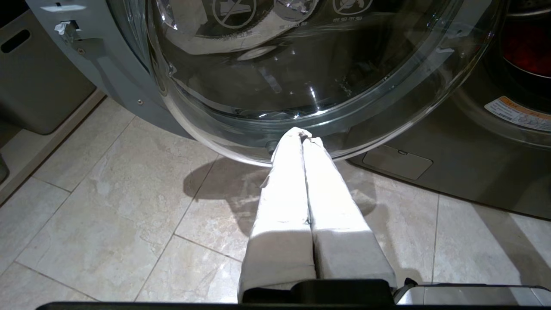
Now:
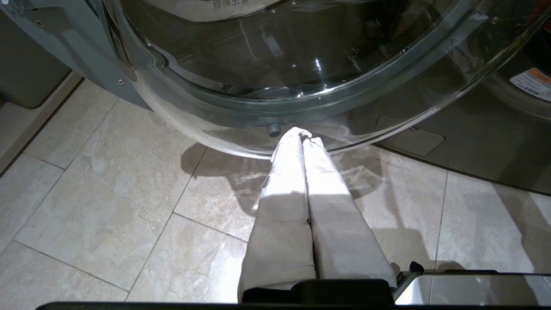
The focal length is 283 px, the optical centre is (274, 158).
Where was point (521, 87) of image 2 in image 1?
[496, 113]
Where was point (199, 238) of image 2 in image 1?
[198, 259]
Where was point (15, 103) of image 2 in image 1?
[29, 129]
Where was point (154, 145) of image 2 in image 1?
[158, 169]
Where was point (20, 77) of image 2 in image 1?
[38, 105]
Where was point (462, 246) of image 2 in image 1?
[457, 268]
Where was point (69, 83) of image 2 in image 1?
[81, 112]
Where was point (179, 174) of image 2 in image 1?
[181, 197]
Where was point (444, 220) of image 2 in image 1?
[438, 242]
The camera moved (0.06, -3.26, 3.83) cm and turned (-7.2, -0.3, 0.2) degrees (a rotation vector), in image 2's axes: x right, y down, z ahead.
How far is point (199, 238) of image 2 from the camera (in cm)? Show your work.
In image 1: (198, 259)
Lens distortion: small
With the camera's turn undone = (198, 259) rotated by (7.2, 0.3, -0.2) degrees = (203, 221)
Disparity in y = 221 - 238 = -17 px
Pixels from centre = 221 - 158 = 63 px
Depth = (focal length * move down - pixels from centre * move ahead) / disparity = (283 * (-3.26) - 63 * 3.83) / (-17) = (-922.58 - 241.29) / (-17) = -1163.87 / (-17) = 68.5 cm
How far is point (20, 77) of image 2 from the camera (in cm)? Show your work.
In image 1: (38, 105)
Lens distortion: small
With the camera's turn undone = (38, 105) rotated by (7.2, 0.3, -0.2) degrees = (33, 68)
Disparity in x = 33 - 20 = 13 px
Pixels from centre = 33 - 274 = -241 px
Depth = (focal length * move right - pixels from centre * move ahead) / disparity = (283 * 0.06 - (-241) * 3.83) / 13 = (16.98 - (-923.03)) / 13 = 940.01 / 13 = 72.3 cm
